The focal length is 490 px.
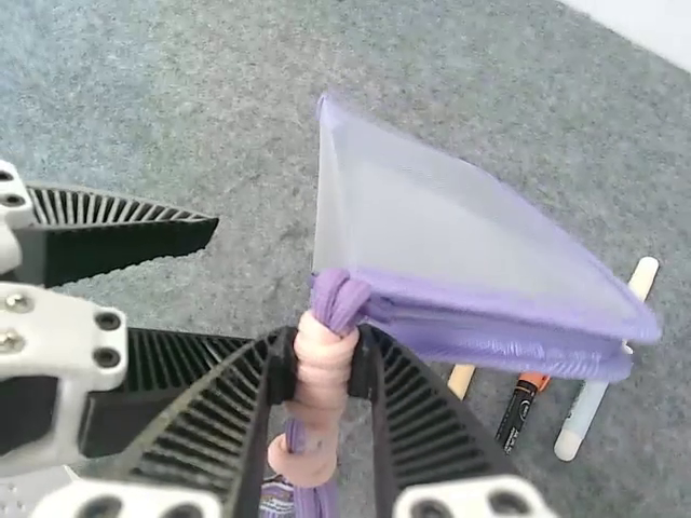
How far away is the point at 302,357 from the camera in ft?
0.402

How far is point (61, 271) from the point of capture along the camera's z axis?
0.142 meters

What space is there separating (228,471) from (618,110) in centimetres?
39.4

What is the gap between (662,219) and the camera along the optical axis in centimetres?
33.4

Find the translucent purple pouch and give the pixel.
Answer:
[432, 239]

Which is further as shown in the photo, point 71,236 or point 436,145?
point 436,145

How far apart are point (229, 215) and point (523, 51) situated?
269 mm

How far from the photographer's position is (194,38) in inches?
15.63

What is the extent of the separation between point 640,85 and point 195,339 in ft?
1.303

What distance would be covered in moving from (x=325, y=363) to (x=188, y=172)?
26.4 cm

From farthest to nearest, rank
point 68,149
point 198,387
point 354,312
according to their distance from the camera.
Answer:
point 68,149 → point 354,312 → point 198,387

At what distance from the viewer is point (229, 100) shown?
37.1 cm

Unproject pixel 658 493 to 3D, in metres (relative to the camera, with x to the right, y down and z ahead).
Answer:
(0.165, 0.128, 0.265)

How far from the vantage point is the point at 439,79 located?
0.382 metres

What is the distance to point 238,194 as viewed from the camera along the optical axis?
0.337m

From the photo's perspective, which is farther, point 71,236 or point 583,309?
point 583,309

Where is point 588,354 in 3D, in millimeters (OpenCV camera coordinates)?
(80, 33, 167)

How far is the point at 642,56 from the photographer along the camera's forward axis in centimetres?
39.5
